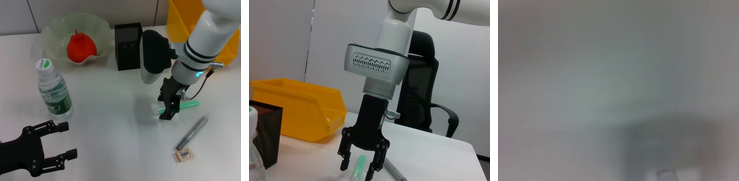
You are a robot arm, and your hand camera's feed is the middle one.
Between pixel column 372, row 118 and pixel column 434, row 156, the more distant from the lens is pixel column 434, row 156.
Between the glue stick at column 357, row 168 and the yellow plastic trash can at column 301, row 109, the more distant from the lens is the yellow plastic trash can.
Between pixel column 459, row 78 and pixel column 325, row 18, the more distant from the lens is pixel column 459, row 78.
Seen from the camera, pixel column 476, row 123 lies at a depth of 2552 millimetres.
